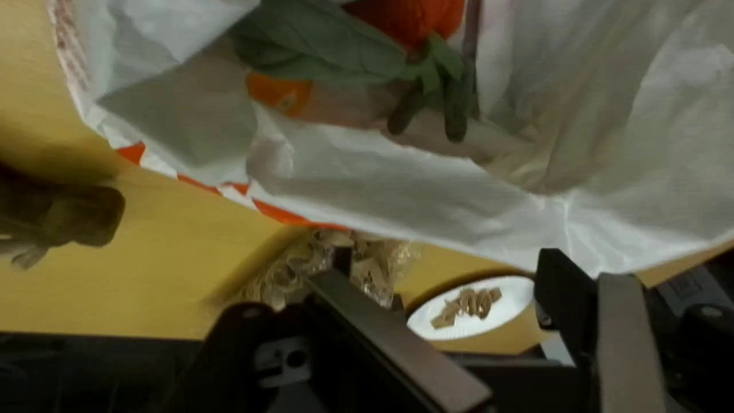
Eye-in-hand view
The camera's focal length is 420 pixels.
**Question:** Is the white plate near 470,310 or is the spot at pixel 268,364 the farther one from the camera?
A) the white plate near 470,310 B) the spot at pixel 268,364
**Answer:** A

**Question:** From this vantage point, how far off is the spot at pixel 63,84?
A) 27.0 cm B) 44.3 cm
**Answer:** A

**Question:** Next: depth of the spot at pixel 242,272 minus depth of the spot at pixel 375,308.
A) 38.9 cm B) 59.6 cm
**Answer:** A

